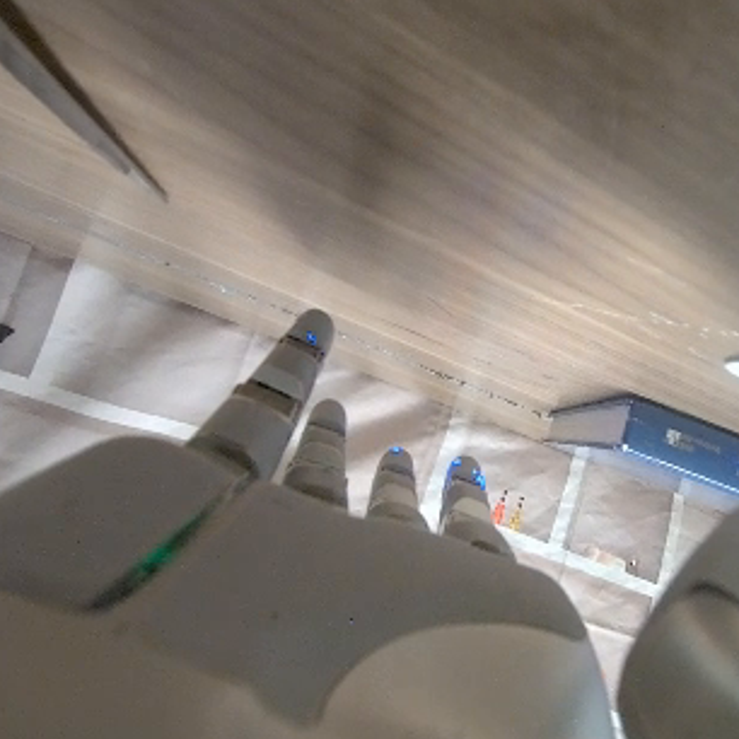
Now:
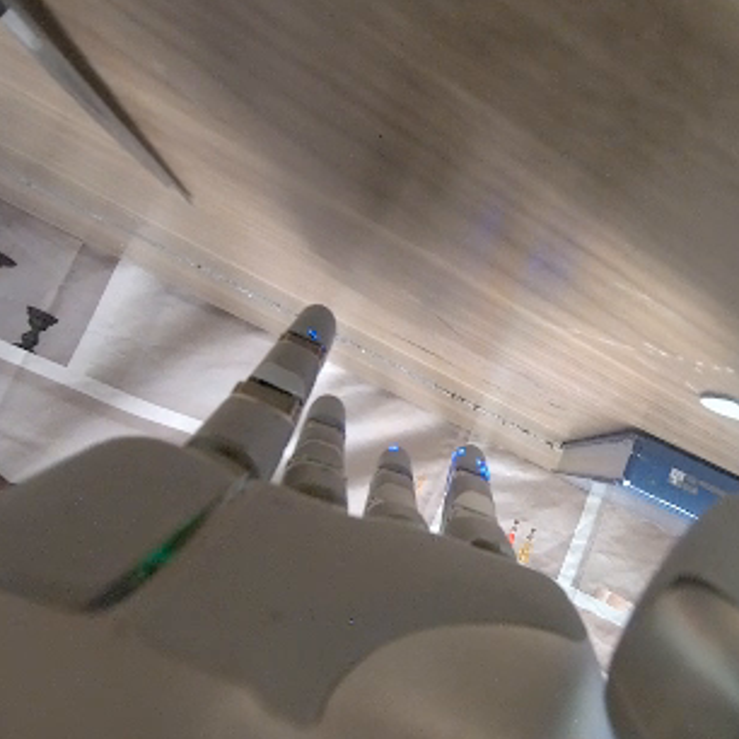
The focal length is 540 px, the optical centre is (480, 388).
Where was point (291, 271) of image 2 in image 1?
[266, 261]
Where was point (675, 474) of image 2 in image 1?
[671, 435]
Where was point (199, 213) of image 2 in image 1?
[173, 210]
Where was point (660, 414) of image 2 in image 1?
[657, 378]
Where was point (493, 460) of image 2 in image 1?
[477, 434]
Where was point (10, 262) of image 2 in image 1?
out of view
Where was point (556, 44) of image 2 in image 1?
[597, 34]
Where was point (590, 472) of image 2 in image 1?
[584, 439]
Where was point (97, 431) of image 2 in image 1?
[70, 441]
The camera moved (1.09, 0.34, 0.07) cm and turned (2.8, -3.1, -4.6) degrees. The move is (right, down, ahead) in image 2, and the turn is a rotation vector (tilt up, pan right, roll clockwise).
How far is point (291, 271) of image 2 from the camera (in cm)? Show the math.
Match in image 1: (266, 261)
Lens distortion: small, but non-square pixels can throw off triangulation
Estimated depth ≈ 25.5 cm
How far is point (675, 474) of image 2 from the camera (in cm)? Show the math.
Match in image 1: (671, 435)
Lens distortion: small
With the camera's turn undone = (671, 435) rotated by (-2.8, 3.1, 4.6) degrees = (700, 480)
Disparity in x = 700 − 675 = 25 px
Pixels from centre = 700 − 480 = 220 px
Depth = (focal length × move right − pixels from centre × move ahead) ÷ disparity = (540 × 1.09 − 220 × 0.07) ÷ 25 = (588.6 − 15.4) ÷ 25 = 573.2 ÷ 25 = 22.9 cm
